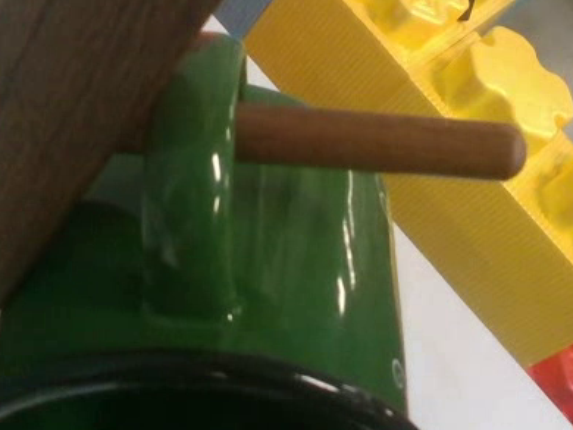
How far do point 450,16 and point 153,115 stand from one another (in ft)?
2.565

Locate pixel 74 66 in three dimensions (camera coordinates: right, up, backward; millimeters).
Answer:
(-28, 20, -120)

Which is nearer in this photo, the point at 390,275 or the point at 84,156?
the point at 84,156

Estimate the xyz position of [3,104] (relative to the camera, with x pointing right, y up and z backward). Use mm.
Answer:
(-39, 15, -126)

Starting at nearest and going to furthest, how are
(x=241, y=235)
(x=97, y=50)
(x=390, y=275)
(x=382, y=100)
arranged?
(x=97, y=50)
(x=241, y=235)
(x=390, y=275)
(x=382, y=100)

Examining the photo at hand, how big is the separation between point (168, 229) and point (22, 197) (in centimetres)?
2.8

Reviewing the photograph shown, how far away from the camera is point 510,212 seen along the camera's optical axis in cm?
82.1

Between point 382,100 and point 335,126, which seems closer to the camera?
point 335,126

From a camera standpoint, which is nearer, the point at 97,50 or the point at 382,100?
the point at 97,50

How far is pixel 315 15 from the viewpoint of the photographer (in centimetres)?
85.1

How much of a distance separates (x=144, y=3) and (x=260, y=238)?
4.6cm

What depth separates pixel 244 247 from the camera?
141 mm

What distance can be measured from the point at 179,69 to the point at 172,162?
0.014 metres

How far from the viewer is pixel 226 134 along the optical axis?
0.417 feet

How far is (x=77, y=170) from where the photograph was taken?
13.6 cm

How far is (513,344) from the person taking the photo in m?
0.883

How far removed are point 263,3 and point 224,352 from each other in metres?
0.783

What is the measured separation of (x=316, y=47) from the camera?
2.841 feet

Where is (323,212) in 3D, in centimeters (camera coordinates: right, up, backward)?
(0.6, 0.1, -15.3)

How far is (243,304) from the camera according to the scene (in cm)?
13.5

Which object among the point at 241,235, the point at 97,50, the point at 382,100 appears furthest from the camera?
the point at 382,100

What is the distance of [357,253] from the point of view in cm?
15.4

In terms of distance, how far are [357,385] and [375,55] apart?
2.372 feet
